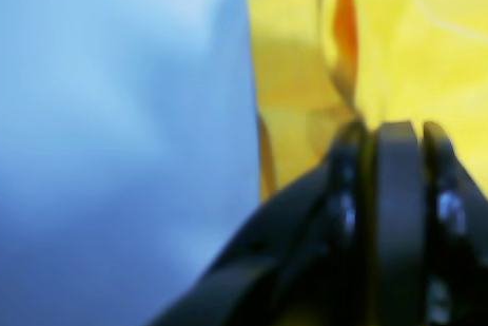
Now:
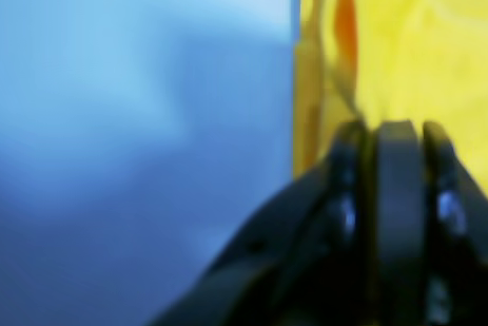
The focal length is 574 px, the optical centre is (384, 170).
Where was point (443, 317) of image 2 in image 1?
on the gripper
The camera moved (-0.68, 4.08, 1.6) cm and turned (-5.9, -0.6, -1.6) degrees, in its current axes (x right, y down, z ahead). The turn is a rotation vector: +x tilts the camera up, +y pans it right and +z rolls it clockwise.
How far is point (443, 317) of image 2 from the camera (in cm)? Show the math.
Match in image 1: it moves with the camera, so can't triangulate
Depth ≈ 9.7 cm
